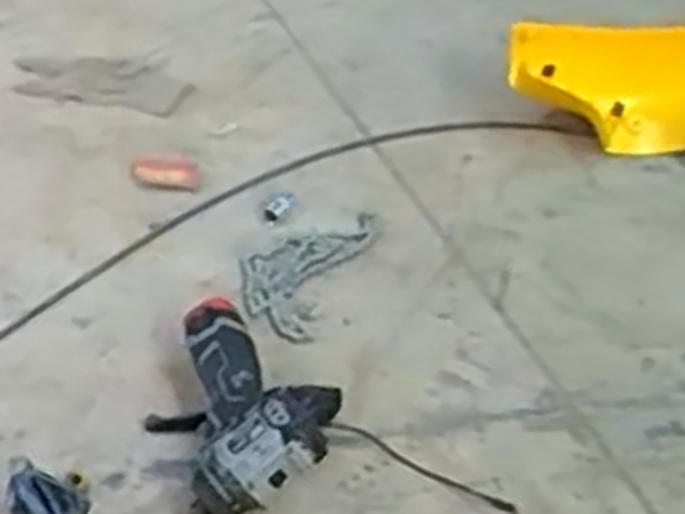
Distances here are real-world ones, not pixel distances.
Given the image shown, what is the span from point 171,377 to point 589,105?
57.4 cm

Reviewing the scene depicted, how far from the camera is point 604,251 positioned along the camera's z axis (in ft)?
4.078

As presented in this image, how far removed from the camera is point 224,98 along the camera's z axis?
1.368m

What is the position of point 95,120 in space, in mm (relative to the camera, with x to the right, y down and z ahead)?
(-271, -151, 1287)

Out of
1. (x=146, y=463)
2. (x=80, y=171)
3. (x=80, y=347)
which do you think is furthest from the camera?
(x=80, y=171)

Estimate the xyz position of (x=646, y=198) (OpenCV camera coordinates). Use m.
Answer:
(0.326, -0.063, 1.302)

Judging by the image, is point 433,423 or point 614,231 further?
point 614,231

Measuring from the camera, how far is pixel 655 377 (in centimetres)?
110.1

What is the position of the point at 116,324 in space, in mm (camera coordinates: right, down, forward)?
(-208, 62, 1081)

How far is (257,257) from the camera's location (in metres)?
1.147

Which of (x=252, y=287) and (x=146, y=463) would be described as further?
(x=252, y=287)

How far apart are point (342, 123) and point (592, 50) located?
289 millimetres

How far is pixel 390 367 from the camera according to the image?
1071 millimetres

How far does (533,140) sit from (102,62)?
50.5cm

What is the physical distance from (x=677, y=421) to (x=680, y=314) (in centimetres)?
14.2

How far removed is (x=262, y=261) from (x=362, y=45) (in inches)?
17.63

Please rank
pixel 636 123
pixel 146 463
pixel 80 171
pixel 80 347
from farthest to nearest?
1. pixel 636 123
2. pixel 80 171
3. pixel 80 347
4. pixel 146 463

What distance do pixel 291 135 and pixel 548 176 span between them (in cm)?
29.0

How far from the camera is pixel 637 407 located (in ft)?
3.527

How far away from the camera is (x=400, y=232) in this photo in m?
1.206

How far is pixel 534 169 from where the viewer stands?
1310 millimetres

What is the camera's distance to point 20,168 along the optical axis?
48.12 inches
